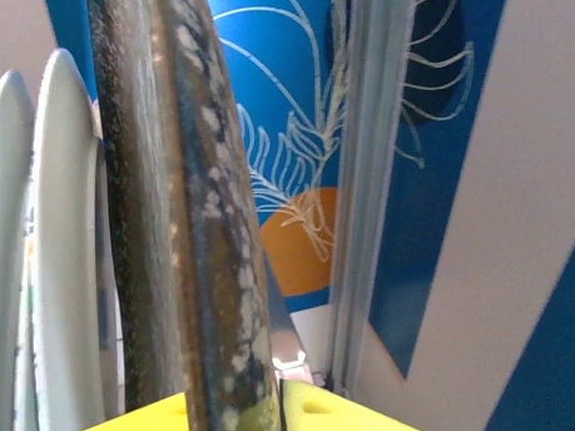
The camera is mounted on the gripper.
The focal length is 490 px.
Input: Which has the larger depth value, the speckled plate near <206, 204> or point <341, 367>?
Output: Point <341, 367>.
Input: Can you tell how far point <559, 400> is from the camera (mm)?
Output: ~346 mm.
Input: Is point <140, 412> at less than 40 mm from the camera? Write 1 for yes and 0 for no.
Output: 0
